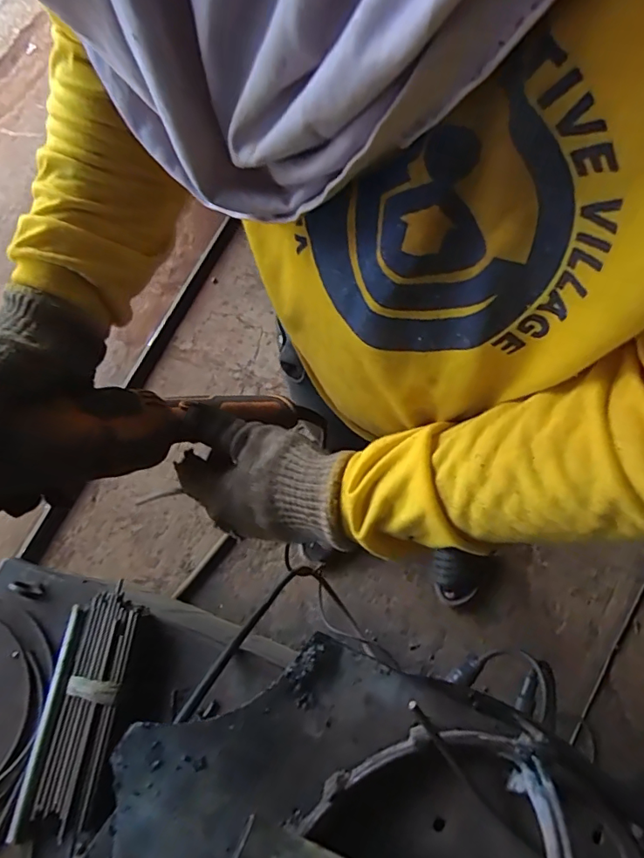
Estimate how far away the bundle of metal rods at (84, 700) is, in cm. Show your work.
Edges: (121, 585), (56, 833)
Real size ≈ 29.8 cm
Size in pixels = √((121 - 56)² + (833 - 585)²) = 256 px
Focal length ≈ 510 px
Distance from the camera = focal length × real size / size in pixels = 510 × 29.8 / 256 = 59.4 cm
